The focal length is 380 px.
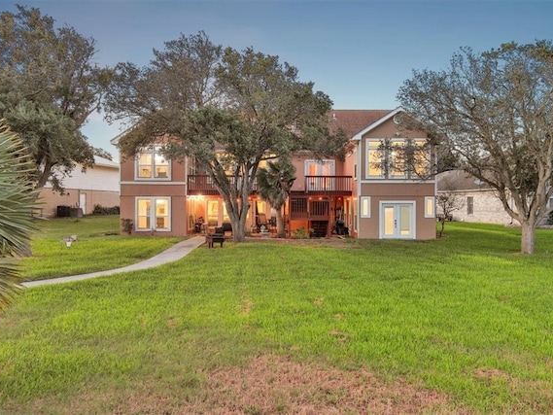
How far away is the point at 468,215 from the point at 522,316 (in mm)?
32960

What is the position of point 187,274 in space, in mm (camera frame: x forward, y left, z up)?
(10044, 2339, -1756)

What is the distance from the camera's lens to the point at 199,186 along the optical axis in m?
22.5

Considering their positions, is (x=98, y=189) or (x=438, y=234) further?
(x=98, y=189)

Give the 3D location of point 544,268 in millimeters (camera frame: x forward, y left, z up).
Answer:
(10965, -7755, -1770)

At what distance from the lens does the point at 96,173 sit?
38147mm

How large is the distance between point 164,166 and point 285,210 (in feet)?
24.6

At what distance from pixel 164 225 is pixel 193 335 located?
1744cm

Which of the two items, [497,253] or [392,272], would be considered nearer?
[392,272]

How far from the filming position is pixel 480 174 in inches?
594

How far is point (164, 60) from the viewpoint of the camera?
1573 cm

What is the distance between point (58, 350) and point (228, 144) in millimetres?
10790

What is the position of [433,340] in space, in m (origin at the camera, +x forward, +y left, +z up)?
(5.14, -2.13, -1.80)

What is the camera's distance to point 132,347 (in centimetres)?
495

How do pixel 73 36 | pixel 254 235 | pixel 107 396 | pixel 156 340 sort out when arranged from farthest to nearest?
pixel 254 235
pixel 73 36
pixel 156 340
pixel 107 396

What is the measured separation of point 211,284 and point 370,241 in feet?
37.2

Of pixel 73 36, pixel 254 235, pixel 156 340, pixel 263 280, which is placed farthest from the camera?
pixel 254 235

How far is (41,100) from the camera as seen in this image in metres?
13.6

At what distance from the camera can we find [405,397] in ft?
12.0

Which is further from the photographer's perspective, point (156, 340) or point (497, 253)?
point (497, 253)

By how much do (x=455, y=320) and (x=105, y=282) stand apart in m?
7.53

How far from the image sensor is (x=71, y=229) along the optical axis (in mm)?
24041

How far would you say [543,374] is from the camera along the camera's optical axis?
410 centimetres
